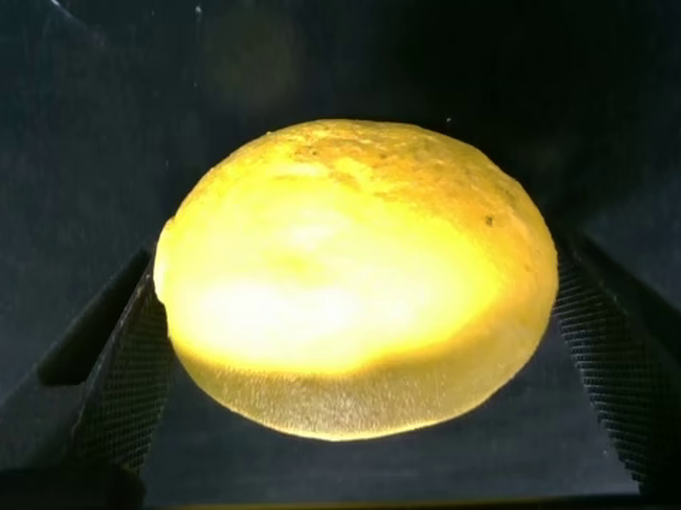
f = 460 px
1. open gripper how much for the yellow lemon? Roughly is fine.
7 centimetres
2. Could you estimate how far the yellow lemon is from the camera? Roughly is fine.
7 centimetres
